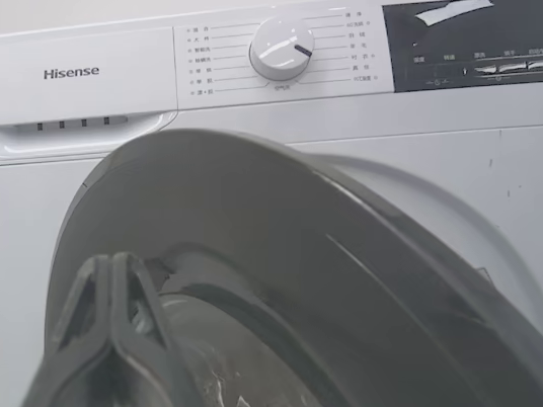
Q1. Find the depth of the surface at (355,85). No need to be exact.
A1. 0.50 m.

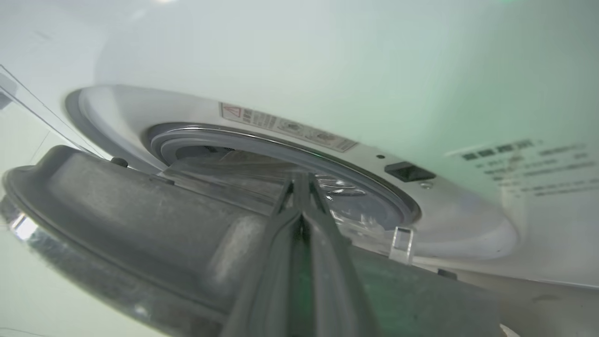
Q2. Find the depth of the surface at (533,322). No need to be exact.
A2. 0.38 m.

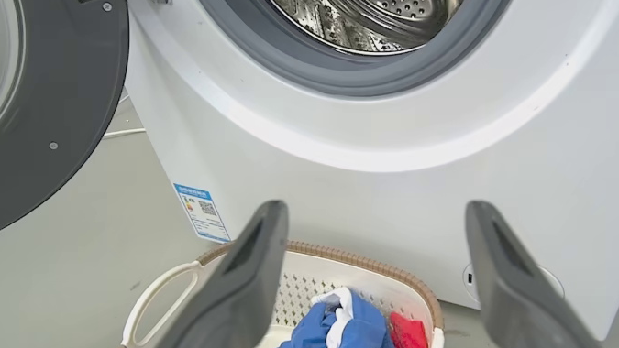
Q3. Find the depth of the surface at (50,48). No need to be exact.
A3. 0.46 m.

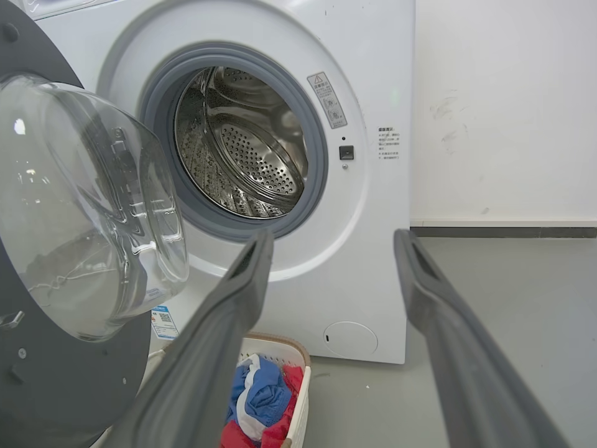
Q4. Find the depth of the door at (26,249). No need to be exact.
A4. 0.25 m.

